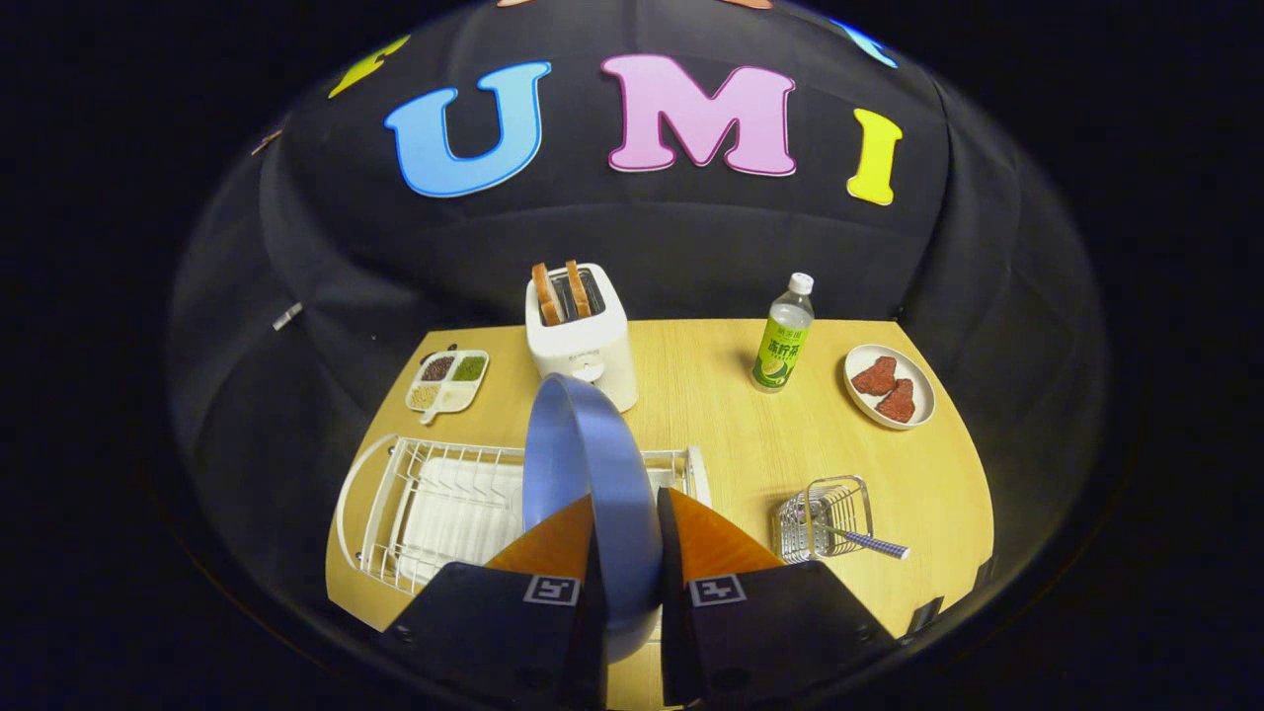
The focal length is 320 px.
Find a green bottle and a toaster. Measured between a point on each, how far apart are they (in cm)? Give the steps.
Green bottle: at (792, 314), depth ≈ 38.3 cm
Toaster: at (581, 349), depth ≈ 34.3 cm
Difference across the image ≈ 26.7 cm
Depth difference = 38.3 - 34.3 = 4.0 cm
Distance = √(difference across the image² + depth difference²) = √(26.7² + 4.0²) = 27.0 cm
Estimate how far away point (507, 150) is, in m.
0.395
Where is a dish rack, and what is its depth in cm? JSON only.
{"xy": [445, 514], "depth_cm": 32.5}
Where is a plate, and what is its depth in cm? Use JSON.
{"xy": [862, 356], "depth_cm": 49.7}
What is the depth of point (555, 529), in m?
0.104
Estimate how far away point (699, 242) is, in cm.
58.2
